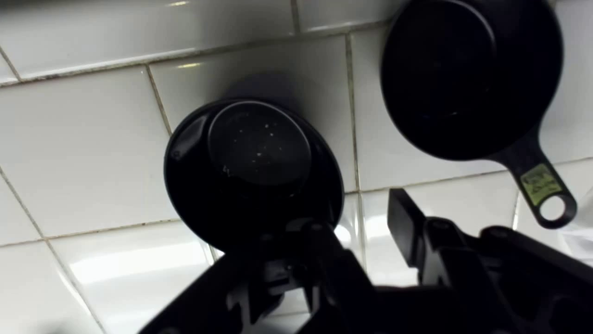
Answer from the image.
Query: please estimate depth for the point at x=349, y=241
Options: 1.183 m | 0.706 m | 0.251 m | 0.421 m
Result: 0.251 m
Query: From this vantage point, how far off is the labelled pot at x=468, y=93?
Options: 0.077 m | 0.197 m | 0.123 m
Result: 0.197 m
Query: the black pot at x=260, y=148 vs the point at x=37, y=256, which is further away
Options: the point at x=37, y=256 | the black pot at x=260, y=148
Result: the point at x=37, y=256
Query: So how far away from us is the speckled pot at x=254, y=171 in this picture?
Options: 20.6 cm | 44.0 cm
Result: 20.6 cm
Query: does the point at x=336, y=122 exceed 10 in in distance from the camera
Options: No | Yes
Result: No
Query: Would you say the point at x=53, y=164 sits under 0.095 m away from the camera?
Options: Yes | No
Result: No
